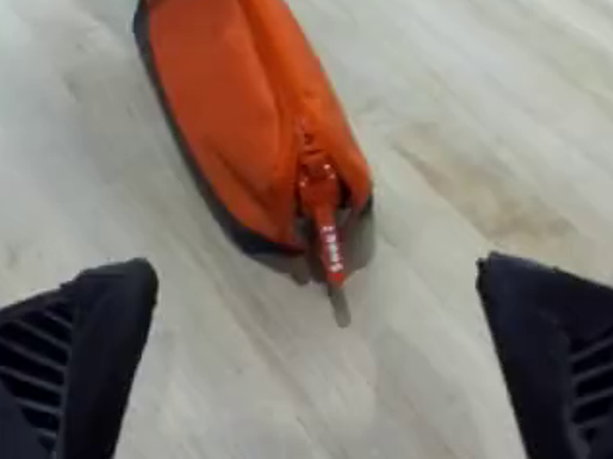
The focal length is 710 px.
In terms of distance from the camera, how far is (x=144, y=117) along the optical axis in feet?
1.41

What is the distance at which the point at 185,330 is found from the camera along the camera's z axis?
0.34 metres

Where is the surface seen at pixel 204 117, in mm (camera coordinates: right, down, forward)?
(-52, -57, 361)

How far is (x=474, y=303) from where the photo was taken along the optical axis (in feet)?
1.15

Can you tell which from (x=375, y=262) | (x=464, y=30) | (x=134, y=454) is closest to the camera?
(x=134, y=454)

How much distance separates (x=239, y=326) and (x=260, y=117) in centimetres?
10.0

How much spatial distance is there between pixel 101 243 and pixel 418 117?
0.659 ft

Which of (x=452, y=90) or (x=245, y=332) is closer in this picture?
(x=245, y=332)

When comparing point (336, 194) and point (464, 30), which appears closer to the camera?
point (336, 194)

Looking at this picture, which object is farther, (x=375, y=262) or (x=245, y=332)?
(x=375, y=262)

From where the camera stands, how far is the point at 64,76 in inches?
17.86

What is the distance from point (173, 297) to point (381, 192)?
0.421 feet

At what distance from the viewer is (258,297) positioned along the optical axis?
1.156 ft

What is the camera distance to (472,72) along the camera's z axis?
1.513ft

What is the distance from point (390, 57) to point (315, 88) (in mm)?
149

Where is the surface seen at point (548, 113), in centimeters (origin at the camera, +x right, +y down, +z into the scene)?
(15.0, -7.2, 43.8)

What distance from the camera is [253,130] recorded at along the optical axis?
329mm

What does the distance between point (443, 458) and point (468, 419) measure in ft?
0.07

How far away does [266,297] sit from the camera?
0.35 m

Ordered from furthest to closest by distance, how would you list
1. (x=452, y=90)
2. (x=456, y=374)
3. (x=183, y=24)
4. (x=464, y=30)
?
(x=464, y=30) > (x=452, y=90) > (x=183, y=24) > (x=456, y=374)

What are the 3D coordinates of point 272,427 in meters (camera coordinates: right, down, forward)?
(-0.015, 0.087, 0.311)

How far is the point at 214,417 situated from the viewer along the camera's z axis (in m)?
0.31

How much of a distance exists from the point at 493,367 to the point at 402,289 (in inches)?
2.27
